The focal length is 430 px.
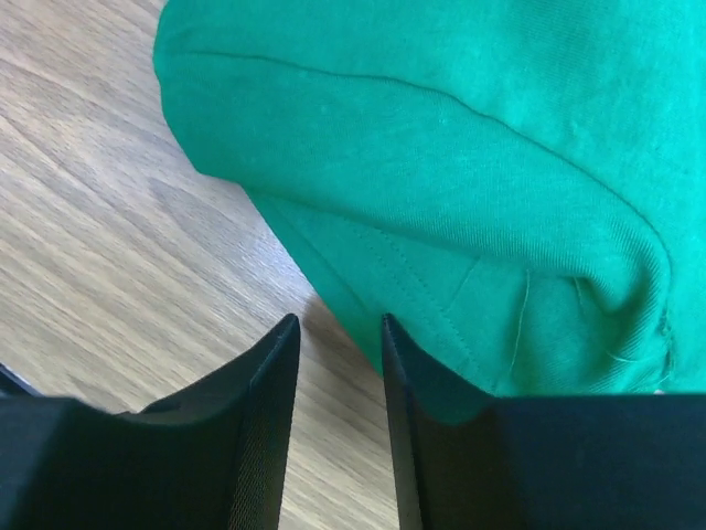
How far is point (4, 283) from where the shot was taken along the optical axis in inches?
7.13

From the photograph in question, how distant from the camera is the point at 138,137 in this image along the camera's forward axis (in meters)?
0.158

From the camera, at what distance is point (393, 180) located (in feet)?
0.452

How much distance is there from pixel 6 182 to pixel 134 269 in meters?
0.064

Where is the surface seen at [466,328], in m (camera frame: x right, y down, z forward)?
(0.037, 0.021, 0.146)

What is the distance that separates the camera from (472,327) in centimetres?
14.6

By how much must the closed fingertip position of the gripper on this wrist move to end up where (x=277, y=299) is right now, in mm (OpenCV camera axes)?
(-23, -8, 11)

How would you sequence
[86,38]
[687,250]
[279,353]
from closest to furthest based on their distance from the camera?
[279,353]
[687,250]
[86,38]

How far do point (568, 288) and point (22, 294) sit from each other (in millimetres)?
213

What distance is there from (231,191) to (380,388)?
0.295 ft

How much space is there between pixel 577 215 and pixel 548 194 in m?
0.011

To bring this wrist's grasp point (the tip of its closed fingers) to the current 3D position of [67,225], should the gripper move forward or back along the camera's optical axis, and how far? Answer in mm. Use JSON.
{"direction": "forward", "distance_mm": 22}

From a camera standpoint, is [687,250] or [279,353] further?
[687,250]

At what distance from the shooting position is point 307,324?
160 millimetres

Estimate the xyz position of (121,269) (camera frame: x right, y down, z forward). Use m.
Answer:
(-0.093, 0.001, 0.170)

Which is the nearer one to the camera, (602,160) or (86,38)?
(602,160)

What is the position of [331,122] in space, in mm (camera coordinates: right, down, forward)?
(-8, -47, 139)

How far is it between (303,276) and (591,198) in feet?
0.318

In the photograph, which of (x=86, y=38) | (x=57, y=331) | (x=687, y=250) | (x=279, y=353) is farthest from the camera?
(x=57, y=331)

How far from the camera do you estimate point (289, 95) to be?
0.141 metres

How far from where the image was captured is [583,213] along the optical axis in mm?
129

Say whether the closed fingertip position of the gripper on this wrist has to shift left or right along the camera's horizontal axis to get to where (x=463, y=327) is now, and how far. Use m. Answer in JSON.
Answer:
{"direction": "right", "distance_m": 0.042}

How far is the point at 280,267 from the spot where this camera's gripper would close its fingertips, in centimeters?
3.0

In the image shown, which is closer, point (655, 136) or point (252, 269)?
point (655, 136)

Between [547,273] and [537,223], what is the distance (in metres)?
0.017

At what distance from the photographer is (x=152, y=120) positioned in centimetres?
15.6

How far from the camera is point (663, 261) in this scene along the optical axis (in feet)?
0.418
